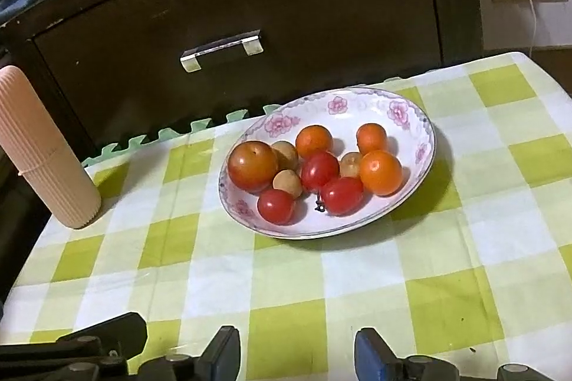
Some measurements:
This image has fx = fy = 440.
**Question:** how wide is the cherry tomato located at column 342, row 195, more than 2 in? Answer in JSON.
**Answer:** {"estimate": false}

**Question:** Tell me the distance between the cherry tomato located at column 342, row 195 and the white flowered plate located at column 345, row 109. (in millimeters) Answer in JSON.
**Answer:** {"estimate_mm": 122}

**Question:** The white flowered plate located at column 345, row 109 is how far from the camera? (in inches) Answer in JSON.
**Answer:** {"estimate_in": 16.1}

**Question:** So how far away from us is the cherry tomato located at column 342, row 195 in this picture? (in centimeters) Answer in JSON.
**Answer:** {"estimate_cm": 32.7}

